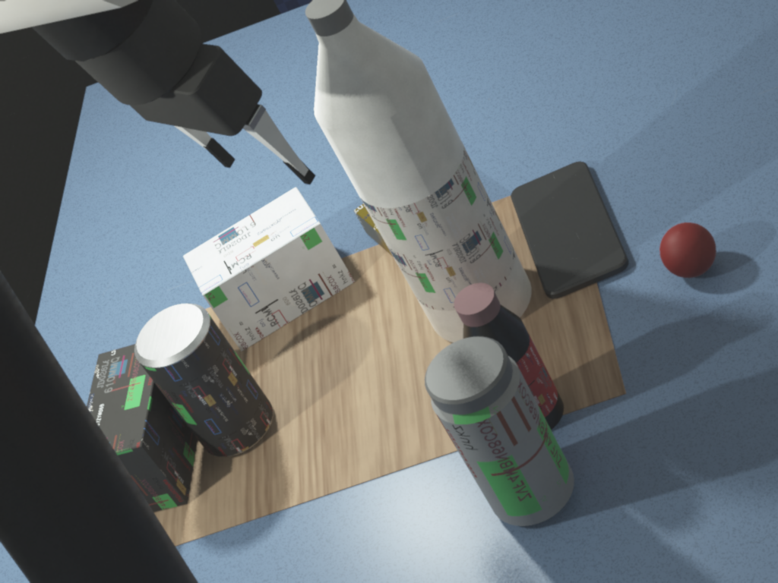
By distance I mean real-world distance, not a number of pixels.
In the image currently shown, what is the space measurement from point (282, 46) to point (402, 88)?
617mm

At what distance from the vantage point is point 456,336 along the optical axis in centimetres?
125.0

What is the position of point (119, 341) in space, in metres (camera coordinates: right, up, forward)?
(-0.249, -0.047, 1.440)

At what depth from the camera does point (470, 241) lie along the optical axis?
1.186m

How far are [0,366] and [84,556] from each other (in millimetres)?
126

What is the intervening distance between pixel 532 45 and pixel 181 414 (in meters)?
0.525

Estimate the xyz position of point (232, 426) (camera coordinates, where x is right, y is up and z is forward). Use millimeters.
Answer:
(-125, -108, 1244)

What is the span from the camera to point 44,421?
0.801 m

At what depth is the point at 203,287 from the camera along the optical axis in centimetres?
131.8

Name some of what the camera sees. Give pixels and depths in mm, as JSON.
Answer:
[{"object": "bottle", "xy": [410, 168], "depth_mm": 1129}, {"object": "box", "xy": [268, 269], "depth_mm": 1322}]

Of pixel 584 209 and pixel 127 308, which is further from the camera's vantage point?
pixel 127 308

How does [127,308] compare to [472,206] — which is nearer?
[472,206]

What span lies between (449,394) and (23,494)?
0.312 meters

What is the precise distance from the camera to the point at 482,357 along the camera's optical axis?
3.374 feet

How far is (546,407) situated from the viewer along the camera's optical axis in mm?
1140

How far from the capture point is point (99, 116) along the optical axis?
1.745 metres

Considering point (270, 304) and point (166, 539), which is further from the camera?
point (270, 304)

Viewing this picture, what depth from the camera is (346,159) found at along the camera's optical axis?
113.6 centimetres
